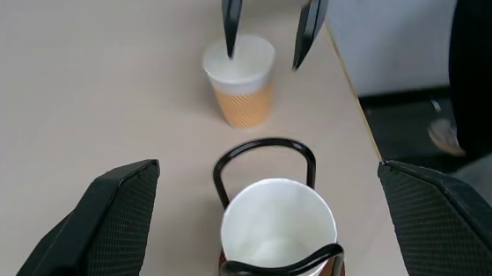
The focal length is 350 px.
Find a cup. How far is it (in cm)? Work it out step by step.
Location: (240, 78)
Edges: (214, 92), (271, 69)
Size in the image = sqrt((271 - 214)^2 + (92 - 69)^2) = 61 px
Real size ≈ 6.1 cm
Depth = focal length * real size / size in the image = 350 * 6.1 / 61 = 35.0 cm
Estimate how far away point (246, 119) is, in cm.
37.8
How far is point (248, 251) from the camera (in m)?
0.280
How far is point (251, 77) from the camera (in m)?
0.329
